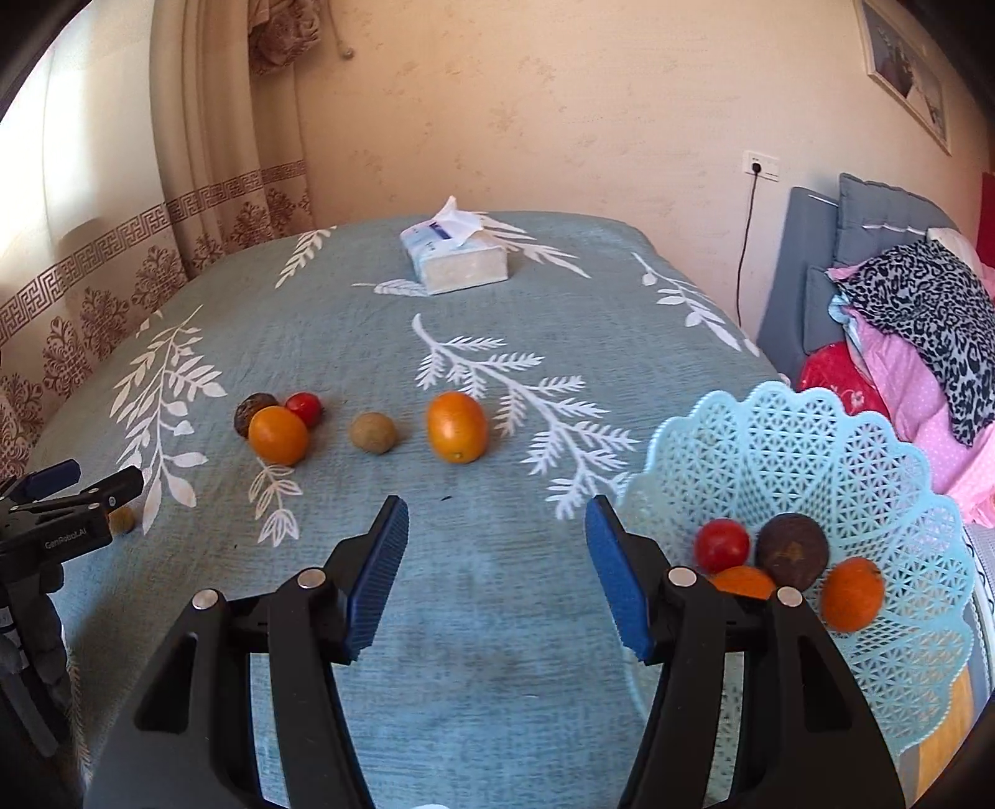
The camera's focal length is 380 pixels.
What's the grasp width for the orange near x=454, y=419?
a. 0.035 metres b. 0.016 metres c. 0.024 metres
a
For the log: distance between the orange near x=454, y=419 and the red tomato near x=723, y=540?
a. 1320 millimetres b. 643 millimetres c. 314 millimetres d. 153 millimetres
d
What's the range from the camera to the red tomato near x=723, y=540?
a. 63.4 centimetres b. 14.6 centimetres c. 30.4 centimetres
b
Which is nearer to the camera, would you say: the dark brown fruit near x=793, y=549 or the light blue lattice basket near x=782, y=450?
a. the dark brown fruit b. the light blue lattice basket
a
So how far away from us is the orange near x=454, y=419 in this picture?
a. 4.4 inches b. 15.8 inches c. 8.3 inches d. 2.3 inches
c
